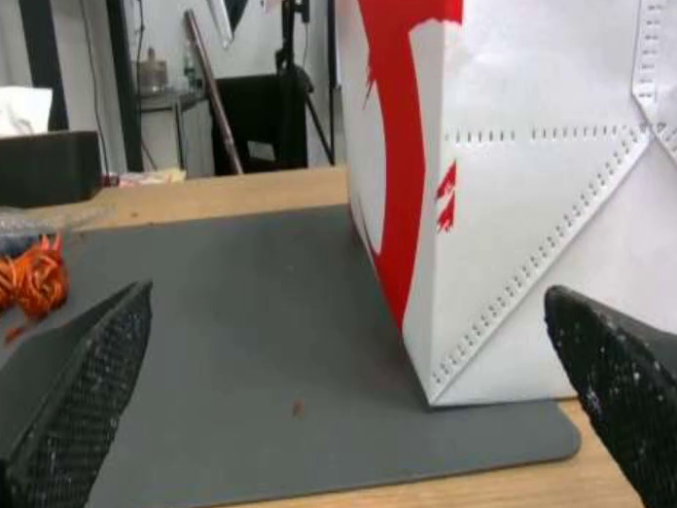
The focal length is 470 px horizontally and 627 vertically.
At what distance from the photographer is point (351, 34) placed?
1.007 feet

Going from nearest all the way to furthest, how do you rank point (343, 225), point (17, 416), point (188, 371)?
point (17, 416) < point (188, 371) < point (343, 225)

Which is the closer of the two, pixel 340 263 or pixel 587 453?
pixel 587 453

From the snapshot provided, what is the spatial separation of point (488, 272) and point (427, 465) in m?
0.067

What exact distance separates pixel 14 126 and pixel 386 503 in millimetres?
746

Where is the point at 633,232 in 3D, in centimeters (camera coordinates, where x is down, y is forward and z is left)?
(-0.7, 20.6, -12.5)

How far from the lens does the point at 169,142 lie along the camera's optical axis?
1835 millimetres

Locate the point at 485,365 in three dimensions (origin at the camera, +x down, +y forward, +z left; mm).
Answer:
(39, 219, -67)

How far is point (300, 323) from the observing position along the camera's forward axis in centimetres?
31.0

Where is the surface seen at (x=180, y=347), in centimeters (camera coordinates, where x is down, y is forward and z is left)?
(4.5, 29.2, 10.1)

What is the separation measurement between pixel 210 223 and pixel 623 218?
1.420 feet

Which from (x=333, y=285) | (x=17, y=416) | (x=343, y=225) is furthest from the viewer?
(x=343, y=225)

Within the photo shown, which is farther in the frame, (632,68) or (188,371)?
(188,371)

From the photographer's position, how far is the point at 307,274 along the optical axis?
38.5 cm

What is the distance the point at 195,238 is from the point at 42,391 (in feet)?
1.411

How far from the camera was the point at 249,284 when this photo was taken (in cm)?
37.2

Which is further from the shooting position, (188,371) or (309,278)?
(309,278)

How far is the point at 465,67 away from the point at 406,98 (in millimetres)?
42

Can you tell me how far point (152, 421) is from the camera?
227 mm

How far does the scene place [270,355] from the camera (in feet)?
0.909

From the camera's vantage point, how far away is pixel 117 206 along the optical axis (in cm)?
65.1

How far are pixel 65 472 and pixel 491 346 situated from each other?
0.181 meters

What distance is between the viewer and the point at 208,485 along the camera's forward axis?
0.188 m
